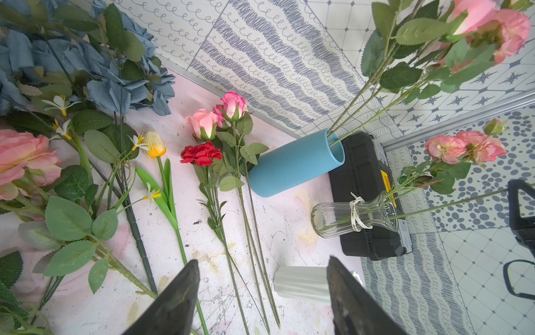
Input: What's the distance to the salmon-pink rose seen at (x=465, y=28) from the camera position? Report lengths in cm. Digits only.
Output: 27
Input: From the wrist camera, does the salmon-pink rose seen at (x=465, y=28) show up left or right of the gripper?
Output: right
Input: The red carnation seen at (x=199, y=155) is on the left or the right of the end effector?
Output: left
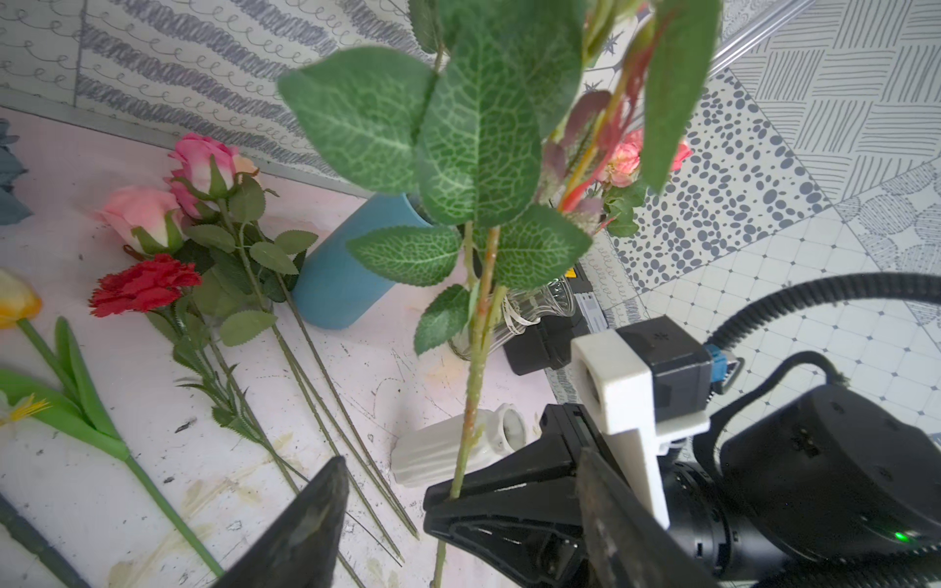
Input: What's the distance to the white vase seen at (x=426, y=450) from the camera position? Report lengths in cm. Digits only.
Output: 38
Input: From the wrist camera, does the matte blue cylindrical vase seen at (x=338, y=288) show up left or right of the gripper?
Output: left
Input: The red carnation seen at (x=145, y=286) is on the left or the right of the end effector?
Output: left
